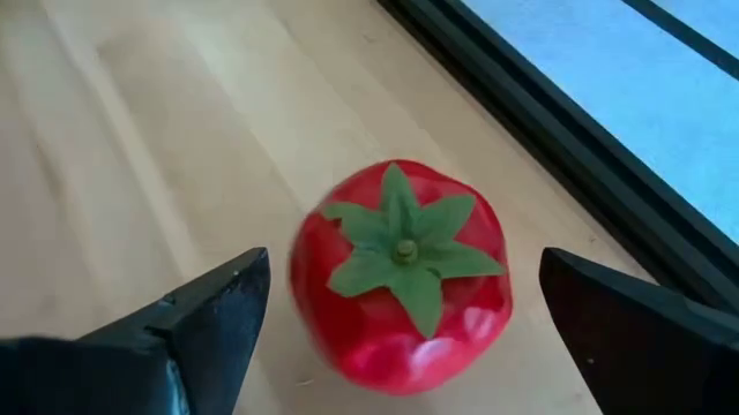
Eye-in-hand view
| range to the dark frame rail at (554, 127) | 15.4 centimetres |
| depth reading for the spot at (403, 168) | 10.7 centimetres |
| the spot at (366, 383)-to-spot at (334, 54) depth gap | 10.1 centimetres |
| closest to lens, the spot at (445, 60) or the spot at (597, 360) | The spot at (597, 360) |
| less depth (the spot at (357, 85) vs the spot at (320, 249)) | The spot at (320, 249) |
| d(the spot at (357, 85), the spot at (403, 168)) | 9.7 centimetres |
